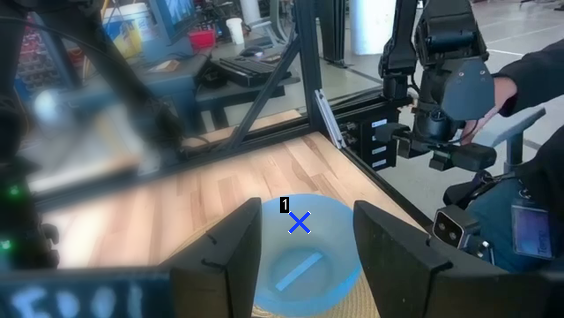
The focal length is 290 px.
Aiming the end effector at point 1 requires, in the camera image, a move down.
